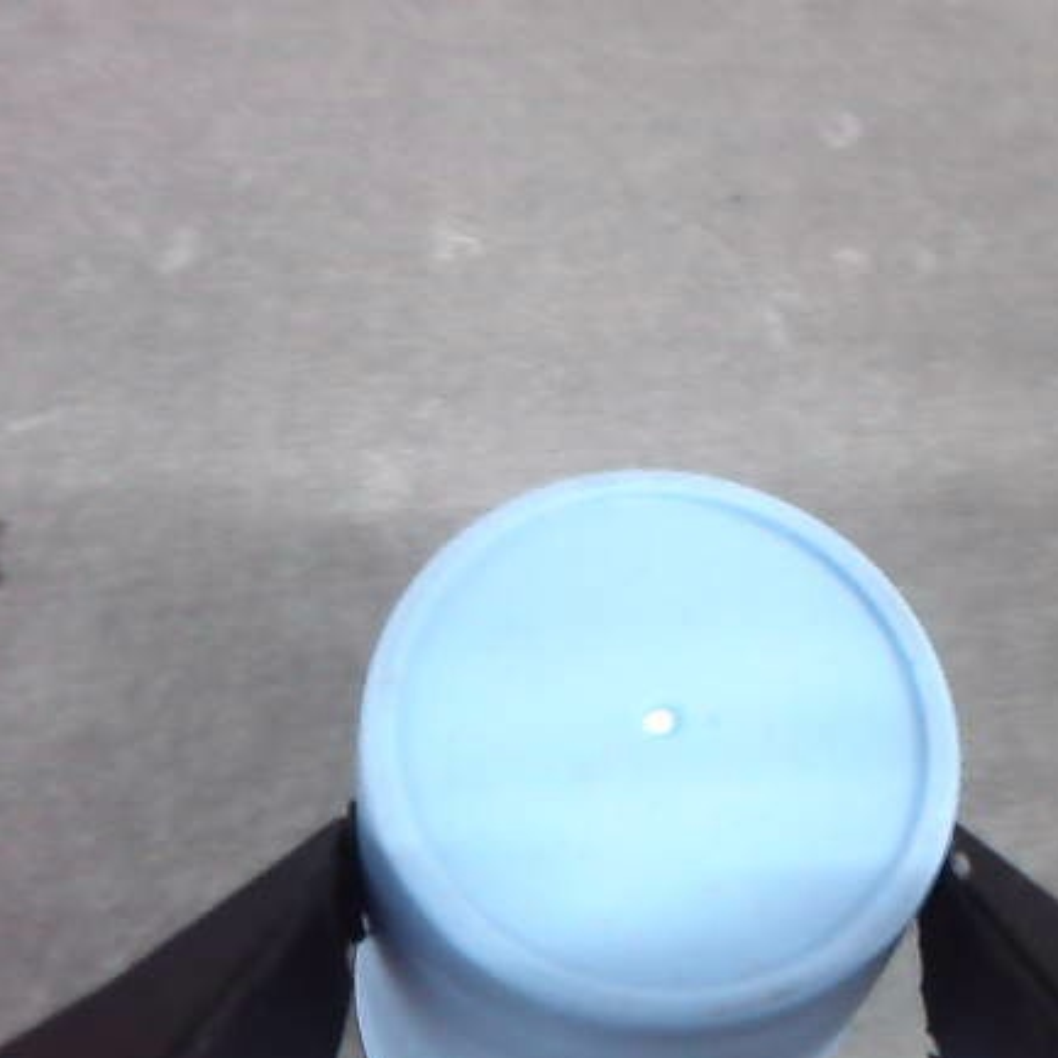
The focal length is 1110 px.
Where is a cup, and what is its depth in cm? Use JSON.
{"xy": [660, 722], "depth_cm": 10.4}
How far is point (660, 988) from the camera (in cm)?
9.3
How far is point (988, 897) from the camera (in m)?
0.105
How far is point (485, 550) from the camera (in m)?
0.110
